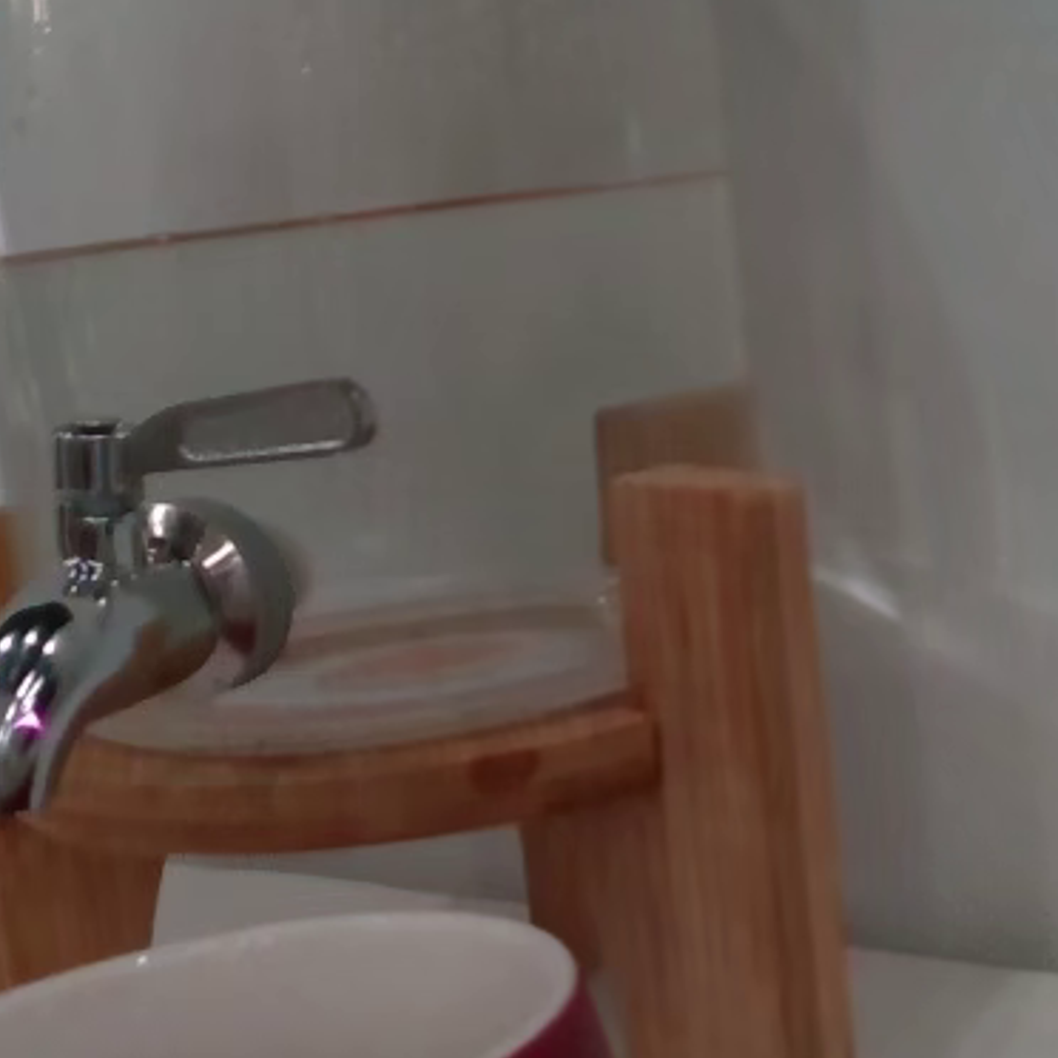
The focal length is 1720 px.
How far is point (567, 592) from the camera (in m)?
0.303
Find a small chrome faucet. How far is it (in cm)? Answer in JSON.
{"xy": [163, 584], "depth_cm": 26.8}
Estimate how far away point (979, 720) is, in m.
0.408
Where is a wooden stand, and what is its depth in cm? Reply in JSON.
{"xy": [669, 803], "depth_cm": 28.7}
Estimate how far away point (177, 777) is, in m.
0.284
